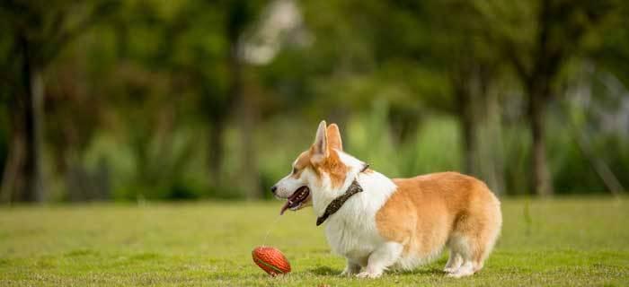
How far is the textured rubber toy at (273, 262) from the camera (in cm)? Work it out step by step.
Endpoints: (255, 247), (287, 273)
Real size: about 34.7 cm
Size in the image = sqrt((287 - 255)^2 + (273 - 247)^2) = 41 px
Focal length: about 1580 px
Distance from the camera = focal length * real size / size in the image = 1580 * 34.7 / 41 = 1337.2 cm
